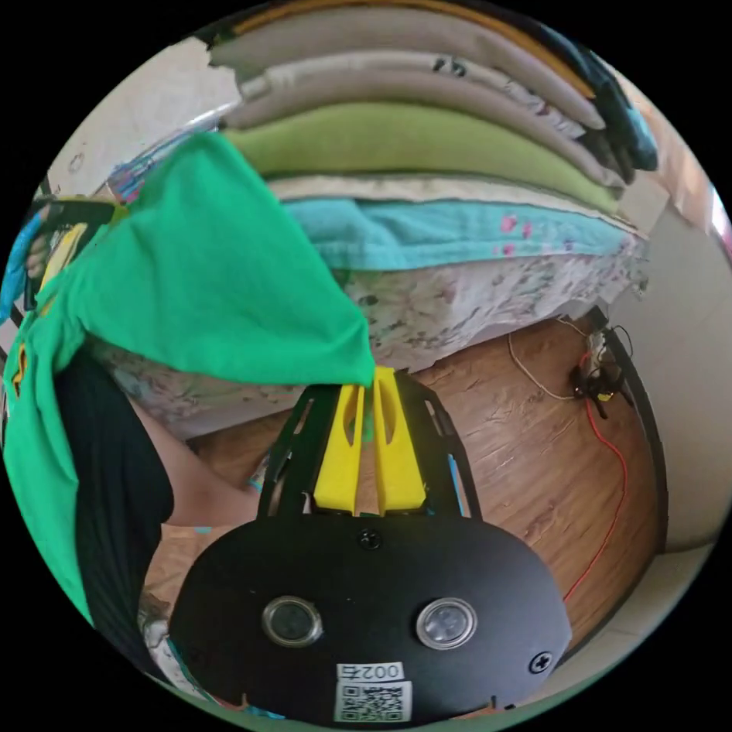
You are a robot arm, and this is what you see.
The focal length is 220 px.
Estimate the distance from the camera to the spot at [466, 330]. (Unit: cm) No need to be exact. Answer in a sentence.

Looking through the camera, the spot at [466, 330] is about 34 cm away.

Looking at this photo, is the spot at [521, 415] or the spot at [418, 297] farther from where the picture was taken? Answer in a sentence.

In this photo, of the spot at [521, 415] and the spot at [418, 297], the more distant one is the spot at [521, 415].

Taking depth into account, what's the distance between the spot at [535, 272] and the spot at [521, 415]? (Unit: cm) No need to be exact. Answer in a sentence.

The estimated distance from the spot at [521, 415] to the spot at [535, 272] is 57 cm.

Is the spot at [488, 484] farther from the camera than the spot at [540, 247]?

Yes

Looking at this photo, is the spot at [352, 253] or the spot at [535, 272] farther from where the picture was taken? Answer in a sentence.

Between the spot at [352, 253] and the spot at [535, 272], the greater distance from the camera belongs to the spot at [535, 272].

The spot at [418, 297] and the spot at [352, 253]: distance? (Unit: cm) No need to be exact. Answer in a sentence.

Measured point to point, the spot at [418, 297] and the spot at [352, 253] are 11 cm apart.

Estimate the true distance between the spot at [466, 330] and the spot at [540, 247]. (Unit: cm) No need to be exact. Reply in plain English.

Straight-line distance, the spot at [466, 330] to the spot at [540, 247]: 18 cm.

